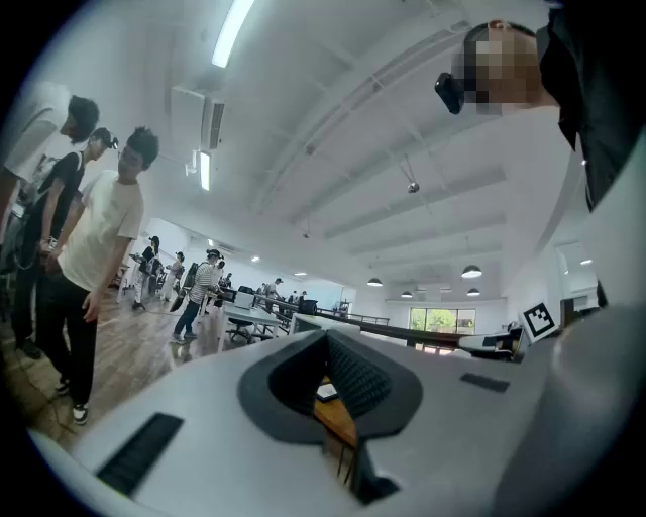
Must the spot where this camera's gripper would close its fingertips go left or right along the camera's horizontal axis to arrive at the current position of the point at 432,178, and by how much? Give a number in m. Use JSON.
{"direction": "right", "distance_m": 2.221}

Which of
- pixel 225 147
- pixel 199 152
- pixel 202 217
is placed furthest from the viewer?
pixel 202 217

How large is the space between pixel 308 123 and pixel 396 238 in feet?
13.475

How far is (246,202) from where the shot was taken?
13.254 ft

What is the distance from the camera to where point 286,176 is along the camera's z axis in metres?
2.929

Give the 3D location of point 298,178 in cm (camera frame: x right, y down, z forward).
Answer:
(-56.2, -175.8, 315.8)

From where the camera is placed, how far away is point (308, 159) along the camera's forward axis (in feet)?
7.974

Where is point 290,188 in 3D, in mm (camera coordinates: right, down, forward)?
(-813, -1675, 3493)

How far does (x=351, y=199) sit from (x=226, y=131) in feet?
10.040

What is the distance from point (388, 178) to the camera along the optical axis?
110.92 inches

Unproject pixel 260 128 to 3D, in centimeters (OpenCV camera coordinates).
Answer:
(-103.7, -212.6, 197.1)

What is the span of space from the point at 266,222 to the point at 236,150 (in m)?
2.504

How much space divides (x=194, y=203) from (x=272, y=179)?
2.504 metres

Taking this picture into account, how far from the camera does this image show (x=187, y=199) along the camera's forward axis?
10.503 ft

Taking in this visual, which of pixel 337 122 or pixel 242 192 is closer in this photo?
pixel 337 122

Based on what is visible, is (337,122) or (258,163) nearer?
(337,122)

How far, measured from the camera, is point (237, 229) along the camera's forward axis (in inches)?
162.33

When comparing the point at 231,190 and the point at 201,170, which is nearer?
the point at 201,170

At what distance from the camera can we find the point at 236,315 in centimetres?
177.3

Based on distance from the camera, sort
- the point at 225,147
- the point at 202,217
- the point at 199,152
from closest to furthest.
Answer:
the point at 199,152 < the point at 225,147 < the point at 202,217

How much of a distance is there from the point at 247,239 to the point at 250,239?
9.2 centimetres

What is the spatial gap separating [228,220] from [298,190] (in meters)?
2.268

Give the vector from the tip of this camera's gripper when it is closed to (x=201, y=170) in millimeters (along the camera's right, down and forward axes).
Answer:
(-2228, -1627, 1984)

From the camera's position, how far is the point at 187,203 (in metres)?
3.211

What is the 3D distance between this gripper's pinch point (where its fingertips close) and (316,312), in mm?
1525

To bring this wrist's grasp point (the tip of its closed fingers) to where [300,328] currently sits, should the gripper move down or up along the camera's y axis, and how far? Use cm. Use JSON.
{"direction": "down", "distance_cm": 46.8}

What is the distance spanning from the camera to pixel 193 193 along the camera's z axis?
330.2 centimetres
